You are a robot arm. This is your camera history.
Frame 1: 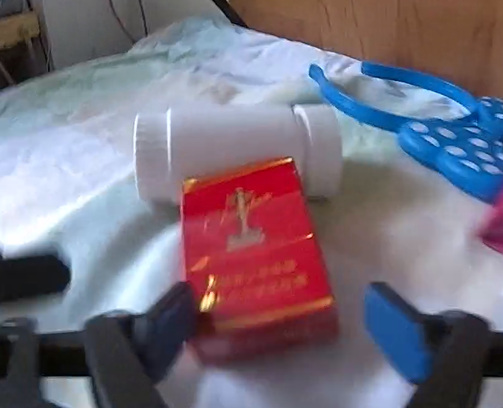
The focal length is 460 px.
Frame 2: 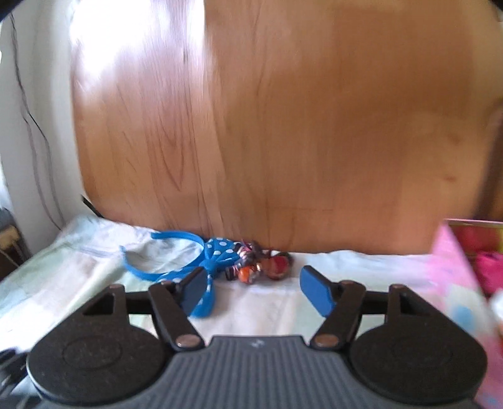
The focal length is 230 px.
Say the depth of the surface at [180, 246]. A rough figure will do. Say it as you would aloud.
thirteen inches
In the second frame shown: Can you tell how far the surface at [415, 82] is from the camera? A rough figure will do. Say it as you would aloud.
seven inches
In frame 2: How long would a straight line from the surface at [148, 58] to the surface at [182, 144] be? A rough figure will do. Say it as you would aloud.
five inches
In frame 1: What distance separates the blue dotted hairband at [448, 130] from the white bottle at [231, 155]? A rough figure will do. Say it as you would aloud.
six inches
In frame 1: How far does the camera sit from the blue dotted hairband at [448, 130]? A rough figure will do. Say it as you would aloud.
eleven inches
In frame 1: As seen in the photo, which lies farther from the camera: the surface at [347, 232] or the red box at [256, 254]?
the surface at [347, 232]
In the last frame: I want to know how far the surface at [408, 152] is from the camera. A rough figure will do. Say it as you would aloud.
eight inches
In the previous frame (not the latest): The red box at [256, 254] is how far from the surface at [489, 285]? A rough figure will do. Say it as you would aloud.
four inches
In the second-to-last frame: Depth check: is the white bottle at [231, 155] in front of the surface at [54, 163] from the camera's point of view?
yes
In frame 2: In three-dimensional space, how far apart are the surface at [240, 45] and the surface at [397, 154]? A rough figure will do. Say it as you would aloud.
eight inches
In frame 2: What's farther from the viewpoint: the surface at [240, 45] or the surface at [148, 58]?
the surface at [148, 58]
